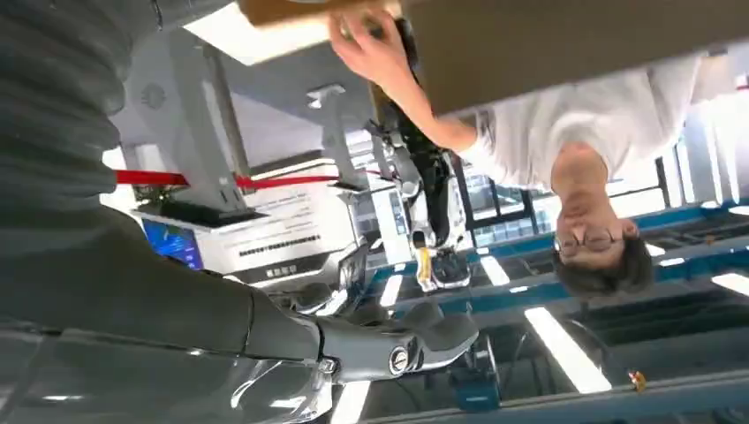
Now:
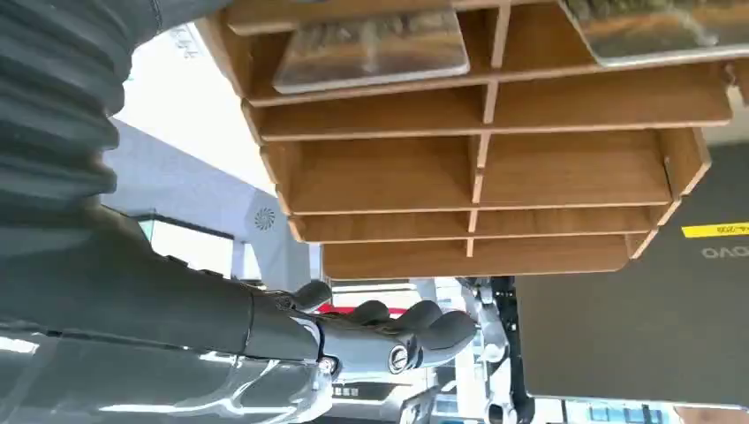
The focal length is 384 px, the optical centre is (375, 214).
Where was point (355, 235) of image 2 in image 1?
out of view
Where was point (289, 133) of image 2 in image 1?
out of view
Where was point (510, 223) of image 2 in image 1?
out of view
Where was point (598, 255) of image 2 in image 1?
out of view
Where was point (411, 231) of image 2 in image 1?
out of view
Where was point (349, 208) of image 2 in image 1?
out of view
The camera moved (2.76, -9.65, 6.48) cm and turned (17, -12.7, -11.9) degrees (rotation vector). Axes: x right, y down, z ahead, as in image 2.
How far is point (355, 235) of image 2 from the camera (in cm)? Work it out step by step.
Same point in image 1: out of view, so can't triangulate
Depth ≈ 23.6 cm
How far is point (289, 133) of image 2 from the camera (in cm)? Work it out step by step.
Same point in image 1: out of view, so can't triangulate
Depth ≈ 17.5 cm
